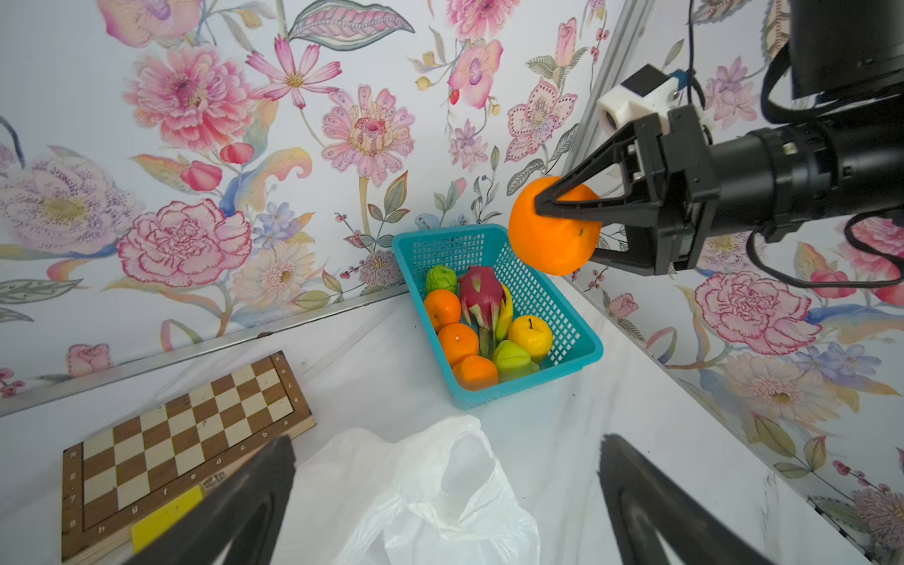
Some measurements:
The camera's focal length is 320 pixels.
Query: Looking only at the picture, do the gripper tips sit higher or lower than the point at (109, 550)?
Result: higher
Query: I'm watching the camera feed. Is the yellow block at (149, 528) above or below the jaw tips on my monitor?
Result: below
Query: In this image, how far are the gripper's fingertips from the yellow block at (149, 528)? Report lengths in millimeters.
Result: 434
